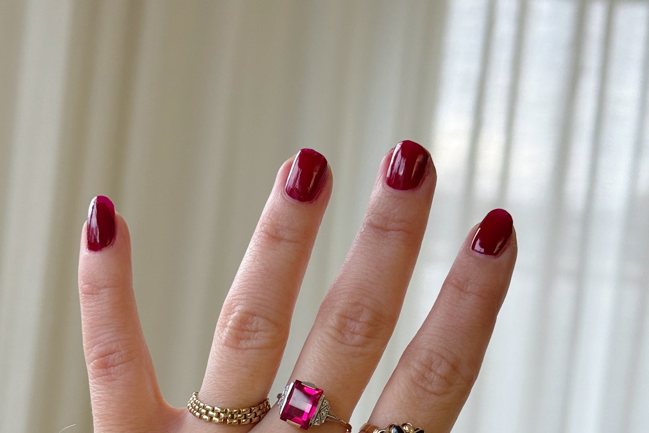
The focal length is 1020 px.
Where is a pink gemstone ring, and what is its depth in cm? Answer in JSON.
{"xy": [306, 406], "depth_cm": 25.6}
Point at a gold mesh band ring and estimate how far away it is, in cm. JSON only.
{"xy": [227, 412], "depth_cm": 26.3}
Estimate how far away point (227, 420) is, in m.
0.262
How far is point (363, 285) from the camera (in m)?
0.270
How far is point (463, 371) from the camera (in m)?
0.264
